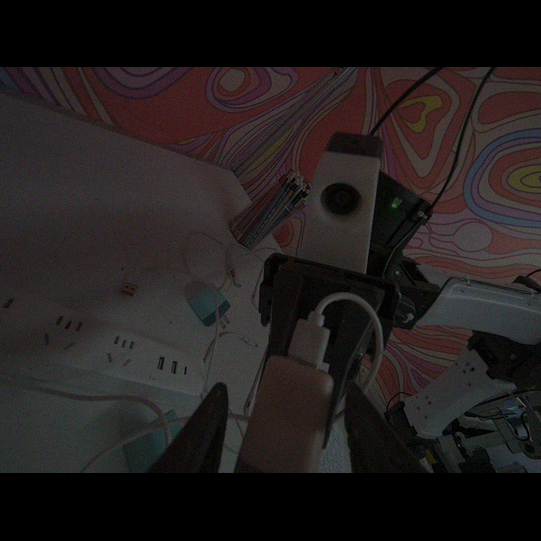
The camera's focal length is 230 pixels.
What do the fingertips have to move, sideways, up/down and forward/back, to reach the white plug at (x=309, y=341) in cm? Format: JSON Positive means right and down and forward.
{"right_cm": 1.1, "down_cm": -1.8, "forward_cm": 1.1}
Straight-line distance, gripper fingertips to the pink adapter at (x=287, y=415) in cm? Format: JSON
{"estimate_cm": 1.2}
